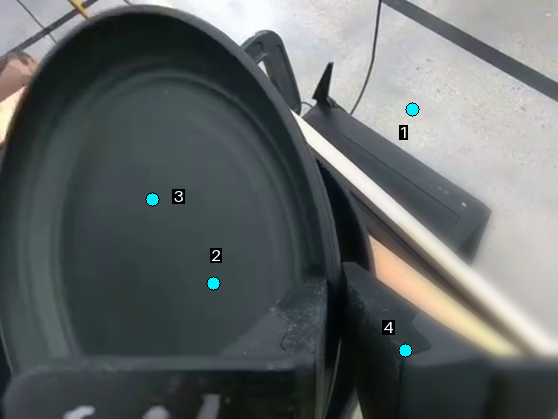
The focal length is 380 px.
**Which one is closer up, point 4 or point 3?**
point 4

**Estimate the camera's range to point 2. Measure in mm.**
141 millimeters

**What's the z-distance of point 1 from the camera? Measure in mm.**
1428 millimeters

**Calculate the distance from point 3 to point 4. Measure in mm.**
123 millimeters

